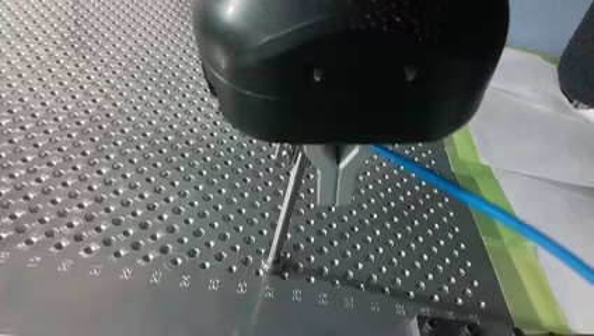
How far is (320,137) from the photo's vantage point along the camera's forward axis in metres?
0.091

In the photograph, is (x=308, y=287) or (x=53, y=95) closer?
(x=308, y=287)

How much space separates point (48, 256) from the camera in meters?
0.290

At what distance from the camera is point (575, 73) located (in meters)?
0.768

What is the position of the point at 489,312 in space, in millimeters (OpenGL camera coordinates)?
(148, -104, -336)

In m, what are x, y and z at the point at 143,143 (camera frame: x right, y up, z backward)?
(-0.147, 0.035, -0.397)

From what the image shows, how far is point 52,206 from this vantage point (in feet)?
1.056

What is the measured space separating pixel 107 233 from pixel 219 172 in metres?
0.110

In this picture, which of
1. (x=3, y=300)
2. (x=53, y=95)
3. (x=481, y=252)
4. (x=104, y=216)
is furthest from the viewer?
(x=53, y=95)

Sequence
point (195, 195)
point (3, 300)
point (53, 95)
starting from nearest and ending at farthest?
point (3, 300) → point (195, 195) → point (53, 95)

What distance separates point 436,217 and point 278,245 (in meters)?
0.178

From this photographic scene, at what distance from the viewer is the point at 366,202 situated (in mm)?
403

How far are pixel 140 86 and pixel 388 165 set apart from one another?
0.282 meters

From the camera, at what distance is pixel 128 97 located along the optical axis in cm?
44.5

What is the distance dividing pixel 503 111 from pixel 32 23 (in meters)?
0.641

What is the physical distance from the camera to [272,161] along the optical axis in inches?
16.41

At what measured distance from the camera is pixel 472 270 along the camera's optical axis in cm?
36.6

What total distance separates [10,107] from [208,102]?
0.183 meters

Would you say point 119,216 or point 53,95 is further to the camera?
point 53,95

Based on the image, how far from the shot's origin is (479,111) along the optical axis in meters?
0.605

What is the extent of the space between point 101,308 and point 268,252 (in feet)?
0.397

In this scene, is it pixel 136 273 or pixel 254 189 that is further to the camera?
pixel 254 189

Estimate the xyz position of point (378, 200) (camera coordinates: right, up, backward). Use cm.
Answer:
(7.4, -1.9, -40.7)
